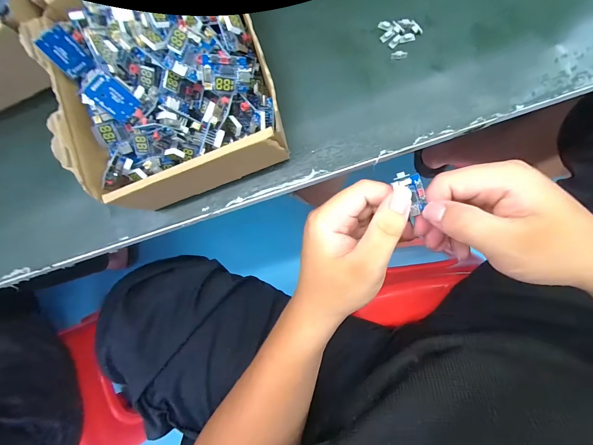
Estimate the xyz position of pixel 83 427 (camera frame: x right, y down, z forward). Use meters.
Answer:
(-0.445, 0.428, 0.605)

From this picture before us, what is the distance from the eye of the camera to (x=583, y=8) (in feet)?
0.70

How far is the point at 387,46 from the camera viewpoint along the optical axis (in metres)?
0.23

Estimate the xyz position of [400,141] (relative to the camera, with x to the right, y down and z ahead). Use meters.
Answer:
(0.082, -0.064, 0.229)

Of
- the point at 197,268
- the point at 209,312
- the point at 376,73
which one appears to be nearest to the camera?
the point at 376,73

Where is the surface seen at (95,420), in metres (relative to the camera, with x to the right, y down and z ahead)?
(-0.432, 0.426, 0.624)

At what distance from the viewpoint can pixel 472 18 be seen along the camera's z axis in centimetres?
22.0

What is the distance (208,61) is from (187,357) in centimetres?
31.3

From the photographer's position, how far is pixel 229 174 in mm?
235

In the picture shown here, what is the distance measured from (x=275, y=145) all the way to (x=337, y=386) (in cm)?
32.1

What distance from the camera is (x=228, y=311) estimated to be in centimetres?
38.6

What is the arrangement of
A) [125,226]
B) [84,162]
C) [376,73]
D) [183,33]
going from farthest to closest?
[125,226], [376,73], [84,162], [183,33]

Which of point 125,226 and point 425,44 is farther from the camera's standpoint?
point 125,226

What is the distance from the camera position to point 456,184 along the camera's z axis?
0.21 meters

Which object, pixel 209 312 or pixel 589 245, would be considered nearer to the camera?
pixel 589 245

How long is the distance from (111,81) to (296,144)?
13.4cm

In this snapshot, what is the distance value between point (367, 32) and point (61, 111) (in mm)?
238

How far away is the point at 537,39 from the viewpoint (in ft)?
0.71

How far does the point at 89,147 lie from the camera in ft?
0.72

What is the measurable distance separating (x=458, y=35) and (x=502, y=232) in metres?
0.15

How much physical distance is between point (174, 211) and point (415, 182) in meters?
0.20

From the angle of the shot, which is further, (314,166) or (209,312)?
(209,312)

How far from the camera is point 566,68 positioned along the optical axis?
0.21 metres
